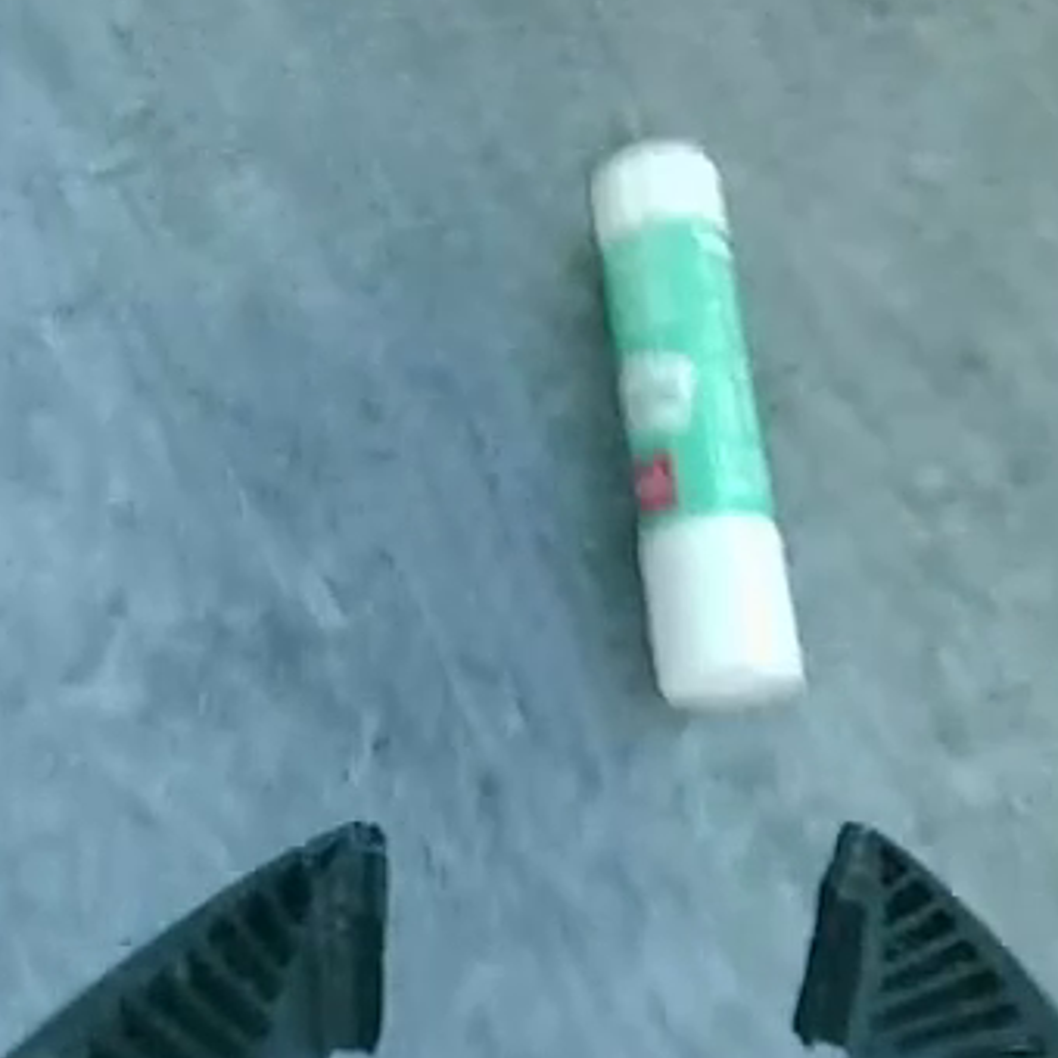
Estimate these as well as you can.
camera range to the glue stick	0.202 m
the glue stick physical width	0.019 m
